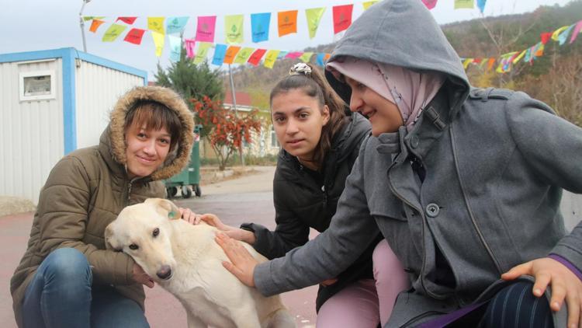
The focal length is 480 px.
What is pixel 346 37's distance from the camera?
1828mm

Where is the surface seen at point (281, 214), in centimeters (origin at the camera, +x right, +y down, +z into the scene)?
(-6, 29, 282)

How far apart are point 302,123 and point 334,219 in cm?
61

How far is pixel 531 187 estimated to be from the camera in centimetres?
164

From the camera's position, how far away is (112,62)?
10734mm

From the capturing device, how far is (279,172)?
2750 mm

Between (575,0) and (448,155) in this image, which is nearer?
(448,155)

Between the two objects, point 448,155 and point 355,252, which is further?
point 355,252

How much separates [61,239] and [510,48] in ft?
103

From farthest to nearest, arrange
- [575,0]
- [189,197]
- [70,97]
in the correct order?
[575,0] > [189,197] > [70,97]

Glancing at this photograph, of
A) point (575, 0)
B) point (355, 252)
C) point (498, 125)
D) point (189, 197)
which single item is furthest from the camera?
point (575, 0)

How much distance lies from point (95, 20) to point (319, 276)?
10037 millimetres

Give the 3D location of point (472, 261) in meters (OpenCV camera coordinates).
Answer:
(0.62, 0.33, 1.65)

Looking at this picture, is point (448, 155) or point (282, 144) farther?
point (282, 144)

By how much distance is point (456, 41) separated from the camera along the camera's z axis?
126 ft

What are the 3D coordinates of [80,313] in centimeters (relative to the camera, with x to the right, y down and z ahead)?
(-95, 68, 218)

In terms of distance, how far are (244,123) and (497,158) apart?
1836cm

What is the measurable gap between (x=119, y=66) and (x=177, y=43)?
148 cm

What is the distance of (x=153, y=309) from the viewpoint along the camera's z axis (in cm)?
370

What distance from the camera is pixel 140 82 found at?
38.5ft

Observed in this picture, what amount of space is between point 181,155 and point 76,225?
2.30 feet

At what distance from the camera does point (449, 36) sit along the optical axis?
3603cm

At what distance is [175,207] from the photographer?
2578 mm
